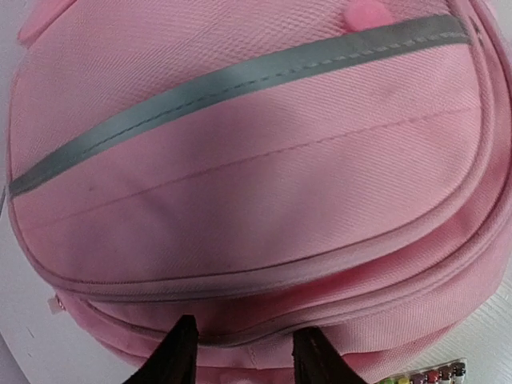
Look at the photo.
Q: After a forward step of 40 mm, would the gripper's fingertips sit beyond the bag at (x=267, y=170)? Yes or no?
A: yes
Q: With respect to the picture, does the bag at (x=267, y=170) head down or up to reach the grey strip at (x=314, y=59)?
A: up
Q: In what sideways direction, relative to this photo, does the grey strip at (x=314, y=59) have to be moved to line up with the gripper?
A: left
